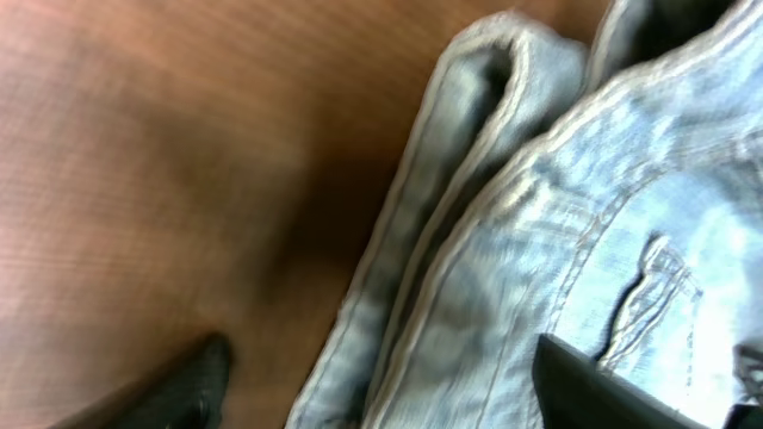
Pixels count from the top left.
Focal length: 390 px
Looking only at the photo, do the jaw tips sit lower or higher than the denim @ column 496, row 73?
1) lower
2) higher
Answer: 1
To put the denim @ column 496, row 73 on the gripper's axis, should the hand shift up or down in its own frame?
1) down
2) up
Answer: 2
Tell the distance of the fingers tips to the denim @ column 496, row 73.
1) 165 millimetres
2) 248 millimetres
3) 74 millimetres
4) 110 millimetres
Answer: 3
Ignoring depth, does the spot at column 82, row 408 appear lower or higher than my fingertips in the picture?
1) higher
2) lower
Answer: 2
